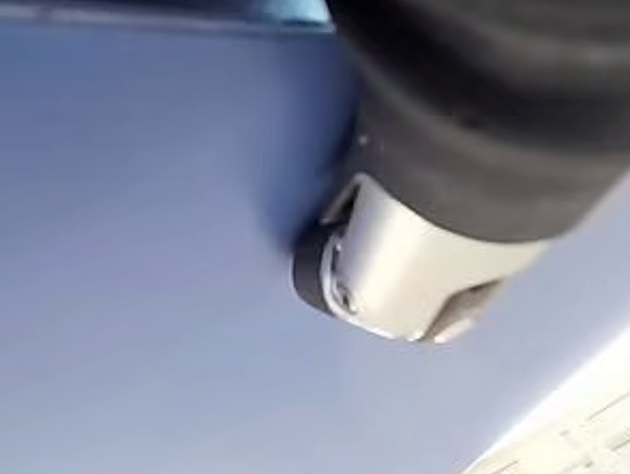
Please tell me the depth of the surface at (x=93, y=164) as seen from the camera. [millimetres]
75
I'd like the distance from the camera to the surface at (x=176, y=363). [millimetres]
119
whether the surface at (x=416, y=421) is farther from the viewer than the surface at (x=121, y=82)
(yes/no)
yes
